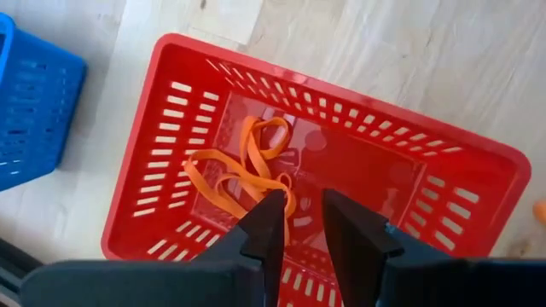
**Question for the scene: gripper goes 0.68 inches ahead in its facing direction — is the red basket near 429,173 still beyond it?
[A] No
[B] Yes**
B

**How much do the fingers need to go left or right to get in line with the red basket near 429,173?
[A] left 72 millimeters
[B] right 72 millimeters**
B

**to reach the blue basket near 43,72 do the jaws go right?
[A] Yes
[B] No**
B

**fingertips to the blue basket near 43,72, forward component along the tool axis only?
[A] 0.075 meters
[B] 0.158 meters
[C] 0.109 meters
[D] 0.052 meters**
A

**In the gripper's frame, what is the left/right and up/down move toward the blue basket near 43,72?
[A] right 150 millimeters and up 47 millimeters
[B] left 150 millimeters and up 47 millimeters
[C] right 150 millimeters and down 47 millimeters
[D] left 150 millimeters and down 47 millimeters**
B

